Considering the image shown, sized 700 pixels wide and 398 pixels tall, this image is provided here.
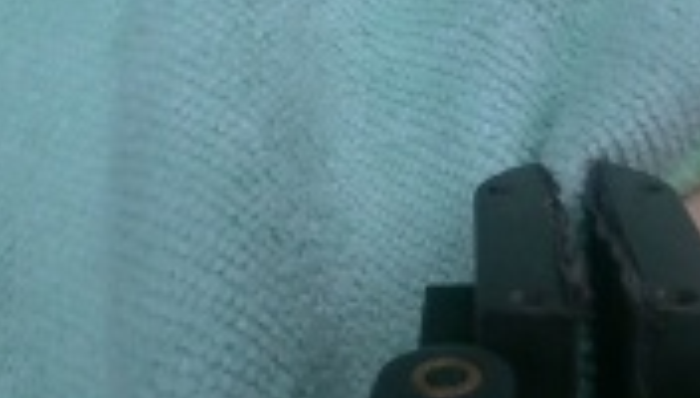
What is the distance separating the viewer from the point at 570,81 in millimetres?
101

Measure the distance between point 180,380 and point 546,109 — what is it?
51 millimetres

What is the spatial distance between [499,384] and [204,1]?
0.075 metres

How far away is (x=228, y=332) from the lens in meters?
0.097

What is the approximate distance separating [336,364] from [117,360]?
2.5 cm

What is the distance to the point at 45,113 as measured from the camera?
122 mm

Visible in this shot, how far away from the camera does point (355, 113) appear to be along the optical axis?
4.23 inches

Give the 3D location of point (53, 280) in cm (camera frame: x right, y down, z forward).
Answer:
(-3.4, 1.0, 10.9)

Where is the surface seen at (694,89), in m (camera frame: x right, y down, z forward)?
(0.039, -0.013, 0.094)

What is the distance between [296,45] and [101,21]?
0.103 ft

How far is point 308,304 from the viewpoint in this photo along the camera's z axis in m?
0.098

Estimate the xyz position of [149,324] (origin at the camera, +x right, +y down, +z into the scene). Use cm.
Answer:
(-2.2, 1.4, 10.1)

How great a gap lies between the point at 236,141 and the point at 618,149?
0.045 meters

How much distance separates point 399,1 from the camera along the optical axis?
0.386 ft

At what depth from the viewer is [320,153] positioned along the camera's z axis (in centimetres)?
10.5

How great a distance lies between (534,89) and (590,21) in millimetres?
13

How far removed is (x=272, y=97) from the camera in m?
0.110

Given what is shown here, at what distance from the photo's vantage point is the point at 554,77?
0.334 feet
